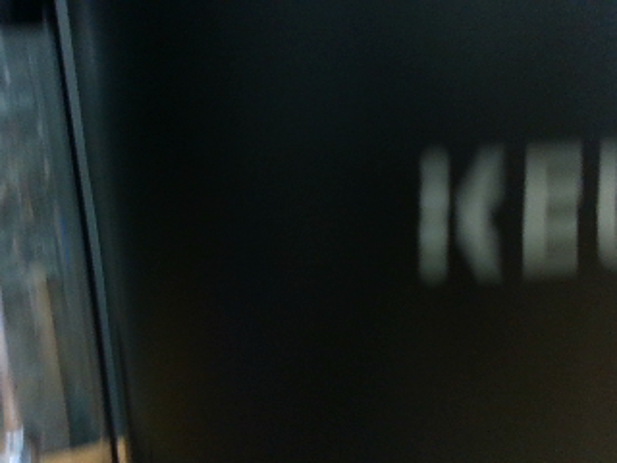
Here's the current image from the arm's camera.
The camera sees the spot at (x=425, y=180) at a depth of 6.8 cm.
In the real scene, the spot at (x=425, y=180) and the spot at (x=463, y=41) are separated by 1.6 cm, point to point.
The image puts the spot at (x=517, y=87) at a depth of 6.5 cm.
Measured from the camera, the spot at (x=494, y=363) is 7.2 cm away.
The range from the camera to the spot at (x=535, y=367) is 7.2 cm.
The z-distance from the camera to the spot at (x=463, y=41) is 6.5 cm.
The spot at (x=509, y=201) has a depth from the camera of 6.8 cm.
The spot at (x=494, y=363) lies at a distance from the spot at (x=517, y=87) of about 3.3 cm.
